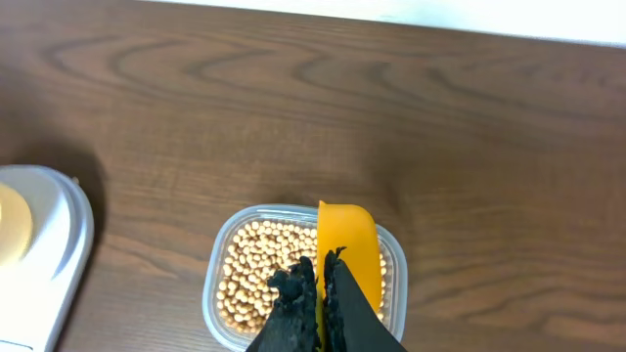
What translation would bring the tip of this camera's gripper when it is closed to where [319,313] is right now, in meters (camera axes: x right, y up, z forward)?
(0.002, 0.004, -0.025)

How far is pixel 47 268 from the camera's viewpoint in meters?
0.293

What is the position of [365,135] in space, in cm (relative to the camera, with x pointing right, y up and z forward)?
(6.5, 4.5, 37.1)

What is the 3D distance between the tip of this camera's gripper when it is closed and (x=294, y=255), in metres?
0.194

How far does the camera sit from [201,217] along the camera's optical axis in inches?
13.48

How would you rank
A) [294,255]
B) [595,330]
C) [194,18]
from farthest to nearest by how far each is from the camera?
[194,18] → [595,330] → [294,255]

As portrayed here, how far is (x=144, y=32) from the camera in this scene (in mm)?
419

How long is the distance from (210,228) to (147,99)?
184mm

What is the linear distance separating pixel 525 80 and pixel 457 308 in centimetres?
29.1

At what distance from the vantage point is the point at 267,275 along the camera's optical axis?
0.905ft

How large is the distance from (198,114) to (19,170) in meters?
0.186

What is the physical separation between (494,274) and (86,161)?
464mm

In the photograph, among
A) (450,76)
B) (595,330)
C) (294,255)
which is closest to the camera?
(294,255)

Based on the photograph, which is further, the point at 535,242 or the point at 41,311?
the point at 535,242

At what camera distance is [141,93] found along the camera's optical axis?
0.391 metres

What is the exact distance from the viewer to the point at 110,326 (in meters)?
0.311

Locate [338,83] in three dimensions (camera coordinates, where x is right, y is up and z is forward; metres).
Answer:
(0.036, 0.112, 0.391)

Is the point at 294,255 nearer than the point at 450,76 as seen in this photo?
Yes

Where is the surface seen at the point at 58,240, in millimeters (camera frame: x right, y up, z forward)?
(-241, -63, 301)

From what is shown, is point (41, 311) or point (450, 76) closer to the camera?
point (41, 311)

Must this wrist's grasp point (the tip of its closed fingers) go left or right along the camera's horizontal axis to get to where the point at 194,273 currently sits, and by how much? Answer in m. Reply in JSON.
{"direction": "left", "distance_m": 0.119}

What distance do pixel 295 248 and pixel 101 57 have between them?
0.360 metres

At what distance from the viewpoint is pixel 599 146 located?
366 millimetres

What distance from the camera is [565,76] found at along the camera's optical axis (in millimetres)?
395

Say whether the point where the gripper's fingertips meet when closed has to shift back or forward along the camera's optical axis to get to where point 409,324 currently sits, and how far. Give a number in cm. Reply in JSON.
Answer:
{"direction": "forward", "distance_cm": 21.4}

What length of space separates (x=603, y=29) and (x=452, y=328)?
400 mm

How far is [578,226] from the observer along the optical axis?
1.104 ft
